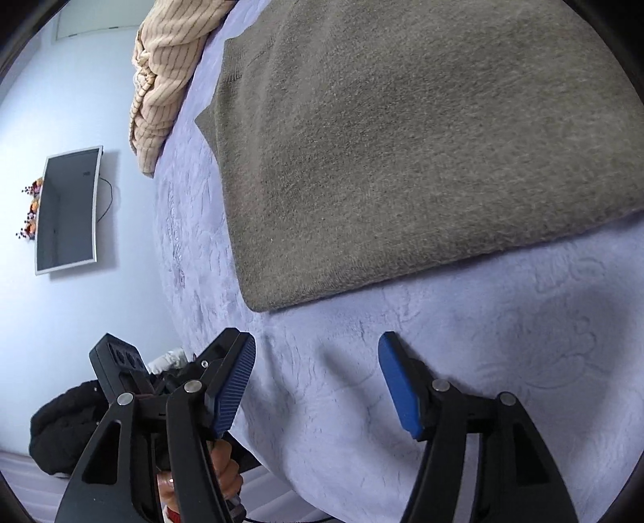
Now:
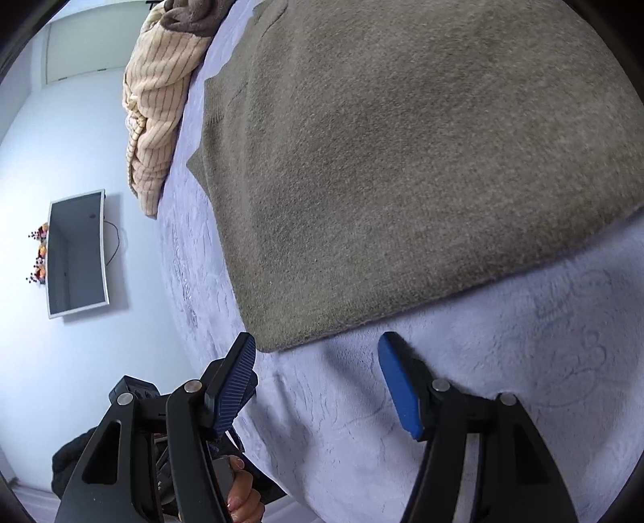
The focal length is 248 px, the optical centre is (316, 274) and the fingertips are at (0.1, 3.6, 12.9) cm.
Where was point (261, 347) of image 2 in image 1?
[253, 305]
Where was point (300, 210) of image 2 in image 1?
[313, 168]
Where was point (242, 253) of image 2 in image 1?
[245, 209]
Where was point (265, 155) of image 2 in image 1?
[284, 112]
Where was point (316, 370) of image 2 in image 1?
[307, 332]
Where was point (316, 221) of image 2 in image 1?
[329, 180]
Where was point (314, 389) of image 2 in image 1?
[303, 352]
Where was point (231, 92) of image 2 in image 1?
[253, 53]
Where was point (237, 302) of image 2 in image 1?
[234, 258]
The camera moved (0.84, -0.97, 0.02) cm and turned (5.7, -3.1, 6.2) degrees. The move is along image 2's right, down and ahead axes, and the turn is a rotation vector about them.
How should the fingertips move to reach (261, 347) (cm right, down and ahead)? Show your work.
Same point in image 1: (253, 305)
Lens distortion: too large to triangulate
Depth: about 18.0 cm
Right of the camera: about -4.2 cm
Down from the camera: about 5.6 cm
Offset = (right, down, depth) - fingertips = (-4.2, 5.6, 18.0) - (0.1, 3.6, 12.9) = (-4.3, 2.0, 5.1) cm
Between the fingers? no
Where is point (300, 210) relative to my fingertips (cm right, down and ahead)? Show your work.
Same point in image 1: (313, 168)
Lens distortion: small
Corrected for the turn = (313, 168) rotated by (-5.7, 3.1, -6.2) degrees = (317, 196)
Disparity in x = 317 - 300 = 17 px
Pixels from centre = 317 - 316 = 1 px
Depth = (focal length * move right - pixels from centre * move ahead) / disparity = (248 * 0.84 - 1 * 0.02) / 17 = (208.32 - 0.02) / 17 = 208.3 / 17 = 12.3 cm
Right of the camera = (x - centre x) * depth / focal length = (300 - 316) * 12.3 / 248 = -0.8 cm
Down from the camera = (y - centre y) * depth / focal length = (210 - 274) * 12.3 / 248 = -3.2 cm
Offset = (right, down, depth) - fingertips = (-0.8, -3.2, 12.3) - (0.1, 3.6, 12.9) = (-0.9, -6.8, -0.6) cm
Between the fingers? no
